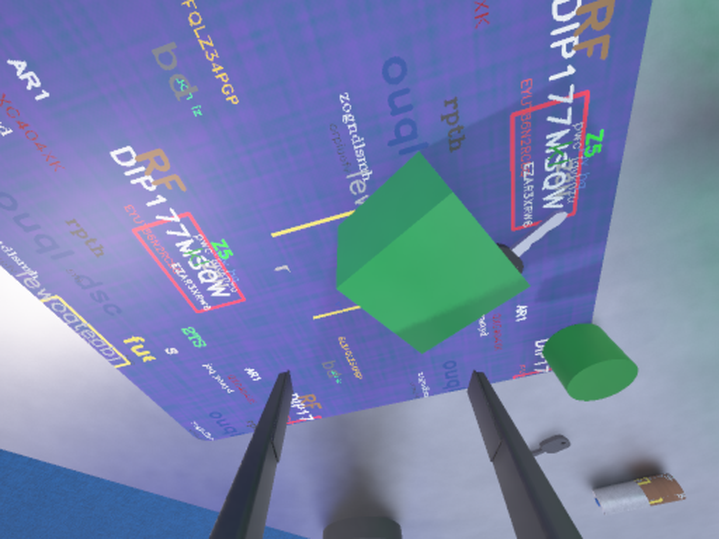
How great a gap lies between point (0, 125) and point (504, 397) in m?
0.29

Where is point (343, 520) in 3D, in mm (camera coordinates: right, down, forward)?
(-17, 269, 335)

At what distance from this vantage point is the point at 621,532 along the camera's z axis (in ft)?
1.31

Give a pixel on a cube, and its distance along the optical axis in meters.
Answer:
(421, 258), 0.097 meters

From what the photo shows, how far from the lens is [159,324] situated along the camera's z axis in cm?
16.9

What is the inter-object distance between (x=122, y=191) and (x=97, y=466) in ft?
0.84

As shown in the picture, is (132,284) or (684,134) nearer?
(684,134)

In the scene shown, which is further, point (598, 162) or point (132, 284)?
point (132, 284)

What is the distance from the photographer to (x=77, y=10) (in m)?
0.10

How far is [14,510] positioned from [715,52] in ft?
9.80

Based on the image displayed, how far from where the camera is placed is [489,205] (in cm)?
13.8

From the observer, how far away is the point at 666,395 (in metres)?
0.23

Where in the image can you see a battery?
(638,494)

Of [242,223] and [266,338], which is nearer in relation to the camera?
[242,223]

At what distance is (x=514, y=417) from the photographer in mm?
237

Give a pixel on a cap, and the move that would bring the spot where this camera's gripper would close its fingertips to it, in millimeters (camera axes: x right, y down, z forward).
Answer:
(589, 362), offset (111, -1, 24)

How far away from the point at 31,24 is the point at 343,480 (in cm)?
33.9

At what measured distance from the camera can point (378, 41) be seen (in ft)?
0.34

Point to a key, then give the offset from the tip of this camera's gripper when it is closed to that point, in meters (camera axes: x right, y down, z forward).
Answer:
(552, 445), offset (0.150, 0.096, 0.118)

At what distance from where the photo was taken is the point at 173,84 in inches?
4.26

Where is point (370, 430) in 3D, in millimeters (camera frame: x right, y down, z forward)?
(8, 123, 239)
